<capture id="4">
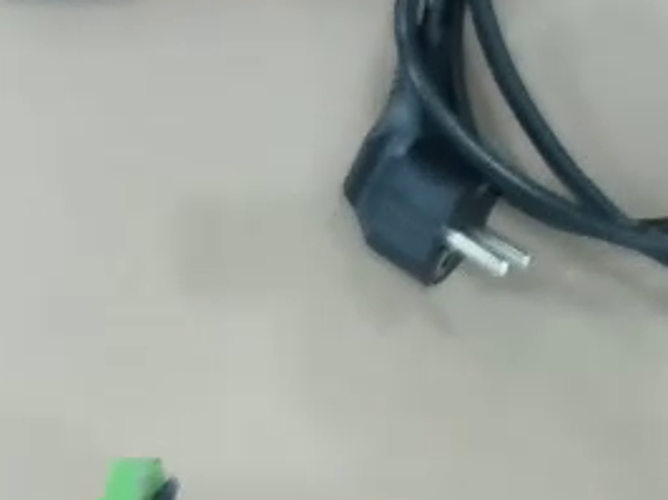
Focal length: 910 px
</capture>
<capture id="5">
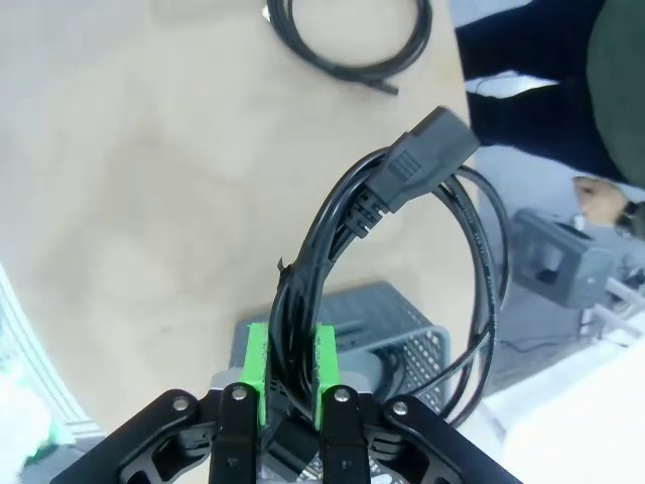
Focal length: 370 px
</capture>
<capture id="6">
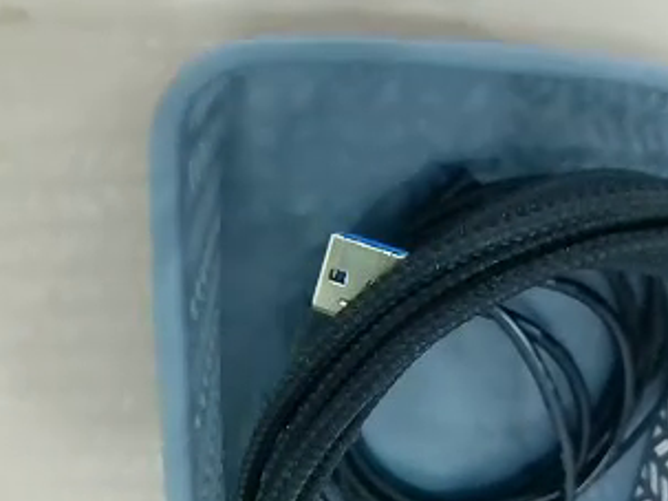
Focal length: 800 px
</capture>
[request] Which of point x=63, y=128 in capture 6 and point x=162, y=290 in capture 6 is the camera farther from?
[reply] point x=63, y=128 in capture 6
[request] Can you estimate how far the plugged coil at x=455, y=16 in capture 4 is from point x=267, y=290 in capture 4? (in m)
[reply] 0.099
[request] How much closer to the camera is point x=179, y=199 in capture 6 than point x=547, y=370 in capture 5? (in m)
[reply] 1.640
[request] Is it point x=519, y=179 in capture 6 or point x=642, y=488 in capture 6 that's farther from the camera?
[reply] point x=642, y=488 in capture 6
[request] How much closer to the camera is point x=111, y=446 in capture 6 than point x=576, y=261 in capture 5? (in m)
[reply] 0.819
